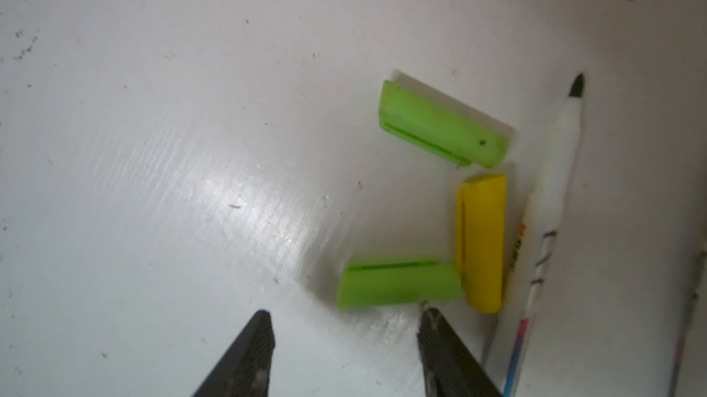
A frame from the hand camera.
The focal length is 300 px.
### Is the hand placed to the left of the green pen cap at pixel <412, 118>?
Options: Yes | No
Yes

### Which way do you shift the gripper sideways to narrow the gap between it and the yellow pen cap at pixel <481, 199>?
Options: left | right
right

### If you start at the green pen cap at pixel <412, 118> and move toward the yellow pen cap at pixel <481, 199> in the picture, do you go down or up?
Options: up | down
down

